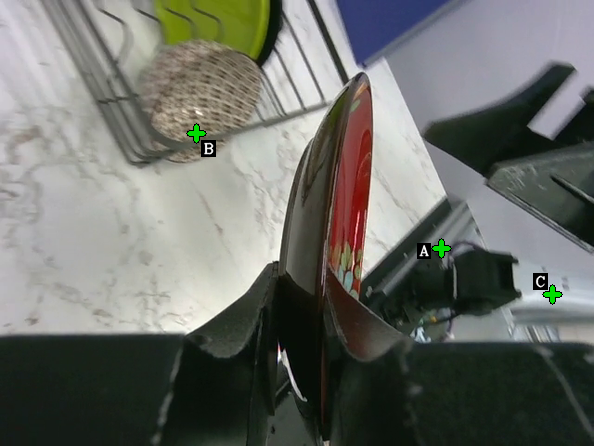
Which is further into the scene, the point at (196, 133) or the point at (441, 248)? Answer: That's the point at (441, 248).
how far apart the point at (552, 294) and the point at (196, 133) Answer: Somewhere around 476 millimeters.
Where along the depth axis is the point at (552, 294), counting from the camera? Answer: It's about 468 millimeters away.
